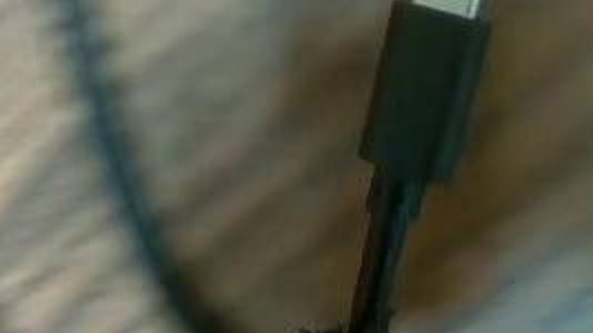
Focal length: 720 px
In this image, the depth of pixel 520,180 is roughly 10 cm.
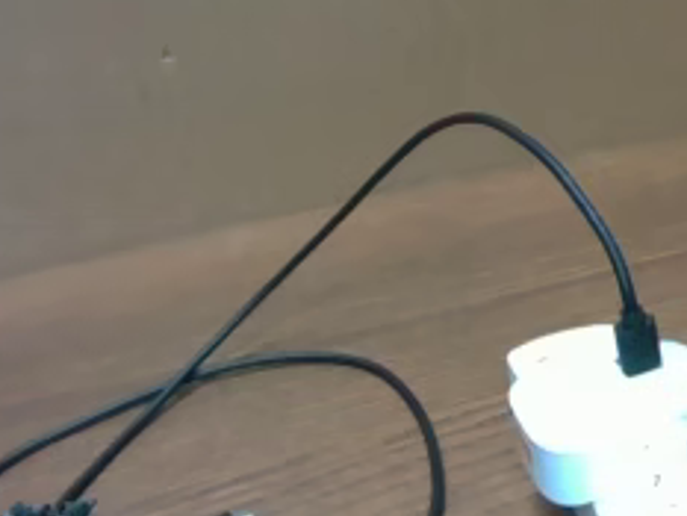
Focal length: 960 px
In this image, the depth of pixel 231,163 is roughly 63 cm.
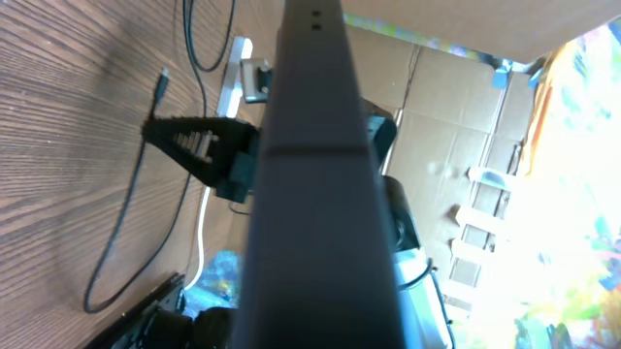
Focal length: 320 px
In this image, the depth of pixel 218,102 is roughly 61 cm.
